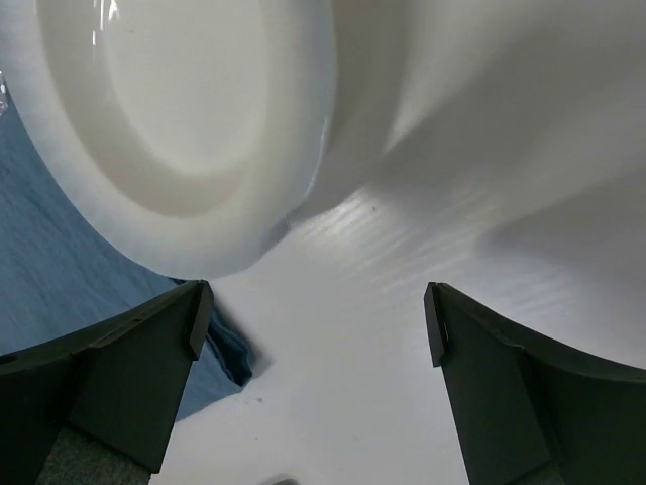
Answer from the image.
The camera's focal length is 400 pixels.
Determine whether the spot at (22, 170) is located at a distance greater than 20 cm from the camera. Yes
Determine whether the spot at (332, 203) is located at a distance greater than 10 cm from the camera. Yes
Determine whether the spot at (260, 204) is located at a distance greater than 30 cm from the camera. No
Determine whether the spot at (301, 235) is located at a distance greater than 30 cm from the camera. No
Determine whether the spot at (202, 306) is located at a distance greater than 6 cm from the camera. Yes
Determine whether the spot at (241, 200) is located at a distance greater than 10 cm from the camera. Yes
